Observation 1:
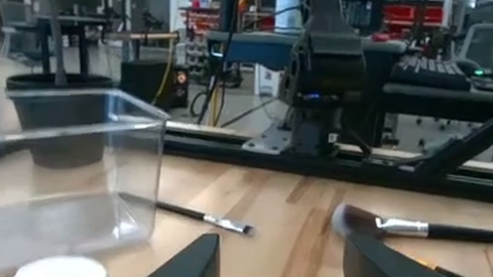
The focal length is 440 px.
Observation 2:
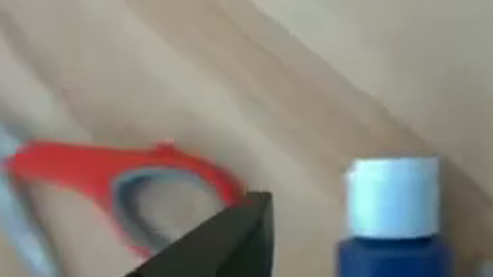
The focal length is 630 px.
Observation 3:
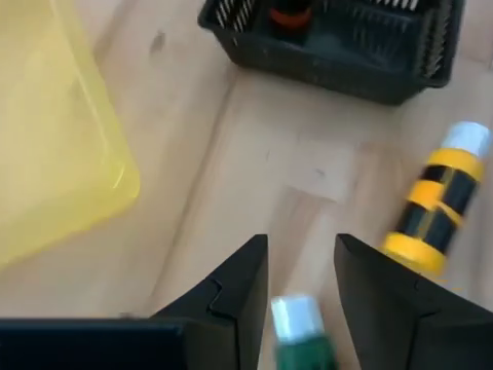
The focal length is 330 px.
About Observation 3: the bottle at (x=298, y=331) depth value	17.1cm
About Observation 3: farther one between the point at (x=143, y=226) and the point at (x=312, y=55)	The point at (x=143, y=226)
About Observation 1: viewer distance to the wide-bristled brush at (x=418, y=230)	37.4cm
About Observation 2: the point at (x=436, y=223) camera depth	16.9cm
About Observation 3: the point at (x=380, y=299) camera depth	7.1cm
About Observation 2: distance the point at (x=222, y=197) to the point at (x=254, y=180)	1.2cm
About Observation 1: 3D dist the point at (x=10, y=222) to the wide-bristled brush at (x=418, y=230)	31.9cm
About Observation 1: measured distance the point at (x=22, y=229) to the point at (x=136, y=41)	486.6cm
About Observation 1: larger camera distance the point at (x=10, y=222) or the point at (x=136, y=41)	The point at (x=136, y=41)
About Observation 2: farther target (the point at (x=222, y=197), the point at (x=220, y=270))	The point at (x=222, y=197)
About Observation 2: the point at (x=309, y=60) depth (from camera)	20.1cm
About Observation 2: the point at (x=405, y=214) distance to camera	16.4cm
